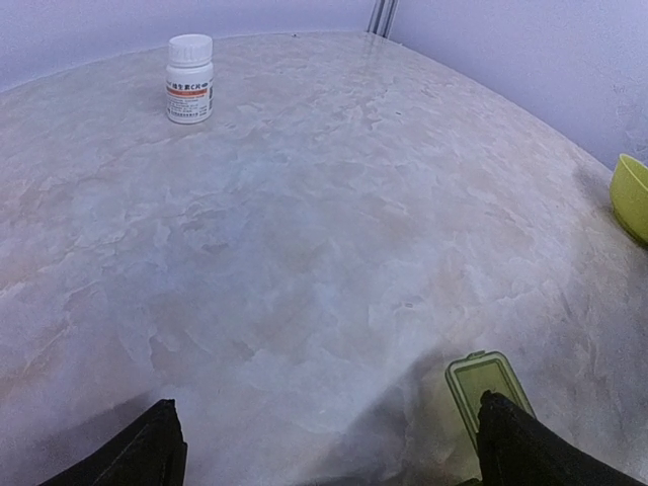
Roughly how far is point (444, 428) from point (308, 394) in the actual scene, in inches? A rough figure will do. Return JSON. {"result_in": 2}
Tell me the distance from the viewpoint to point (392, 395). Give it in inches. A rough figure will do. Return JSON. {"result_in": 5}
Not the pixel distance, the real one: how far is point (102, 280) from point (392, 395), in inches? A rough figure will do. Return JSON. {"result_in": 5}
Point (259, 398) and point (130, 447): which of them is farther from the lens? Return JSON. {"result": "point (259, 398)"}
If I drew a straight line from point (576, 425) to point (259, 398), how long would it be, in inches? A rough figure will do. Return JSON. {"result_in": 6}
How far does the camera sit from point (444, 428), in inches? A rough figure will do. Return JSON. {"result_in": 5}
